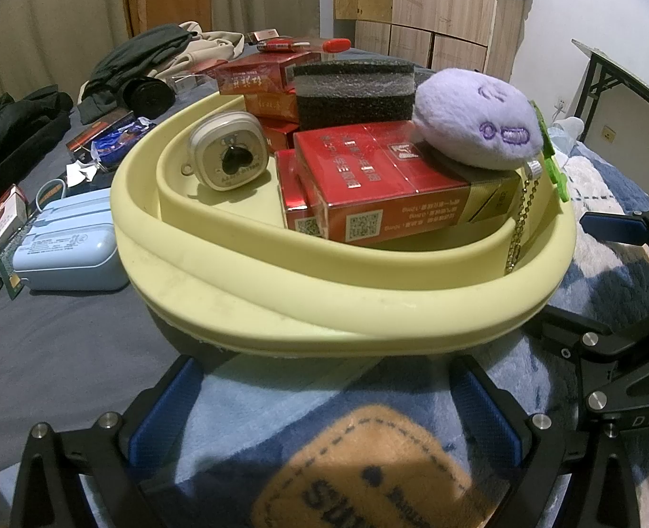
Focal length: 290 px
Question: Give a pixel on the black foam sponge, and its distance along the optical axis in inches. (Use 'NOT_FOUND' if it's out of view.)
Answer: 354,89, 4.4 inches

Question: Point to a yellow tub, then give the depth in inches. (Use 'NOT_FOUND' if it's out of view.)
Answer: 327,295, 2.5 inches

